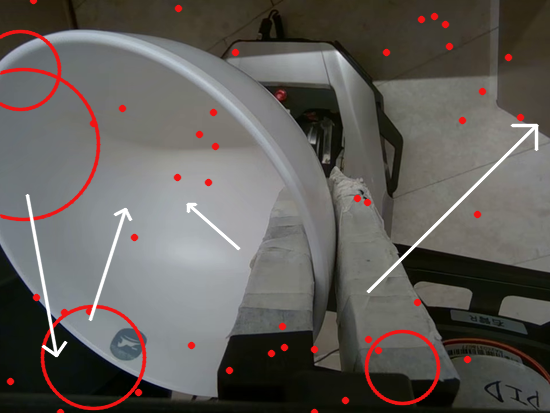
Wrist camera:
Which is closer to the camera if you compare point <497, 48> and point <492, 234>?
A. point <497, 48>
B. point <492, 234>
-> A.
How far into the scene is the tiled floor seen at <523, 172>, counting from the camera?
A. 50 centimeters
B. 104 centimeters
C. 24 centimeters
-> B.
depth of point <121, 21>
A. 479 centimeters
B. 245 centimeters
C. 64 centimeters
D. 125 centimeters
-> D.
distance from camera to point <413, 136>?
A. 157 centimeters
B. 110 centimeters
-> B.
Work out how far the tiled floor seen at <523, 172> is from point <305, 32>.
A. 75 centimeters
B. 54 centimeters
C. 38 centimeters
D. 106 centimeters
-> A.
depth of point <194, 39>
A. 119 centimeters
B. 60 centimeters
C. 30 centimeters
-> A.
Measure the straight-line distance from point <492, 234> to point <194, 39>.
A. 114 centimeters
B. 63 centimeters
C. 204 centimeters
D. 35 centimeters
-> A.
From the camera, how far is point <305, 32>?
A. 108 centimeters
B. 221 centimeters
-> A.
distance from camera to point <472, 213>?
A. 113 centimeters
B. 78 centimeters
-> A.
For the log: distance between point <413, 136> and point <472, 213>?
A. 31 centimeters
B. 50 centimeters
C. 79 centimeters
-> A.
